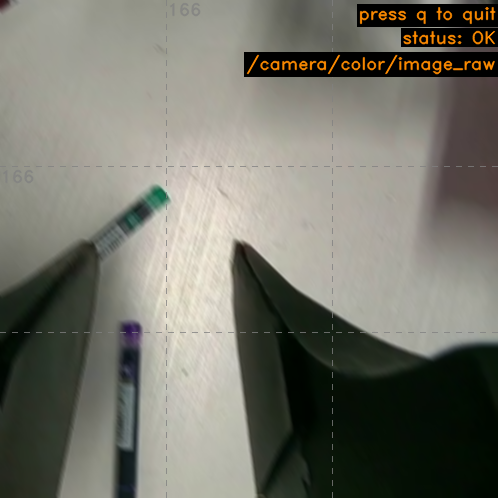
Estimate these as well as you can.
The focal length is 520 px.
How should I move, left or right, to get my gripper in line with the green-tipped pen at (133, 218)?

left

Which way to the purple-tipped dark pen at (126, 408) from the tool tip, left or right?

left

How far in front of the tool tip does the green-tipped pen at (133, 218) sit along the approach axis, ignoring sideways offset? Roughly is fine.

7 centimetres

